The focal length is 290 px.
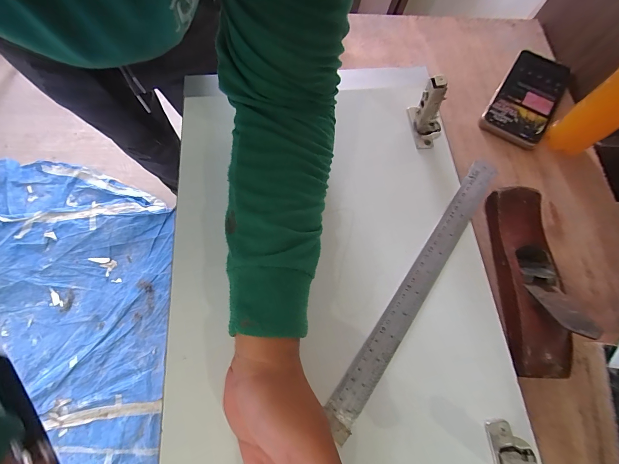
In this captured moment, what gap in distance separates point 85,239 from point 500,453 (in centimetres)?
128.0

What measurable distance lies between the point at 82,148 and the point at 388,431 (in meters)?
1.456

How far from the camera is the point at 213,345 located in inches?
10.79

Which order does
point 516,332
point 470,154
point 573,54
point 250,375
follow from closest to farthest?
1. point 250,375
2. point 516,332
3. point 470,154
4. point 573,54

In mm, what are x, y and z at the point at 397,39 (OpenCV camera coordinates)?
(132, -289, 439)

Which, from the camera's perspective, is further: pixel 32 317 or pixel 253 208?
pixel 32 317

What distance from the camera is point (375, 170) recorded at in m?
0.343

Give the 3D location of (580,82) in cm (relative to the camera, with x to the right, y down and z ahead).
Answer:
(34.6, -19.1, 37.5)

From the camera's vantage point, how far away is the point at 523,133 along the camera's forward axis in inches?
15.10

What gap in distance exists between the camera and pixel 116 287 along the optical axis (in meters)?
1.036

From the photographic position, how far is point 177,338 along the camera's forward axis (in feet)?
0.898

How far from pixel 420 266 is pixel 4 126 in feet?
5.621

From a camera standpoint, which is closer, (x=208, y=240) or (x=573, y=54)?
(x=208, y=240)

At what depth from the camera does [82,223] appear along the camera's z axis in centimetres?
108.6

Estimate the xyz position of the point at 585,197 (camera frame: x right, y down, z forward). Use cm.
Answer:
(34.1, -4.3, 36.4)

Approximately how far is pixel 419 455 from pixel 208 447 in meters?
0.178

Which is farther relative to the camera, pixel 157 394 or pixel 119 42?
pixel 157 394

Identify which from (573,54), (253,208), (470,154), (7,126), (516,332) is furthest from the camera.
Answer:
(7,126)

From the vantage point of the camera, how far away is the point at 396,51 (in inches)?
17.23

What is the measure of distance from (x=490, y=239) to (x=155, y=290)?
103.6cm

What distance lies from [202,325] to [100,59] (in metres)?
0.313

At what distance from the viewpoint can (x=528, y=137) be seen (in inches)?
14.96

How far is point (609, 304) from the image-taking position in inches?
12.57
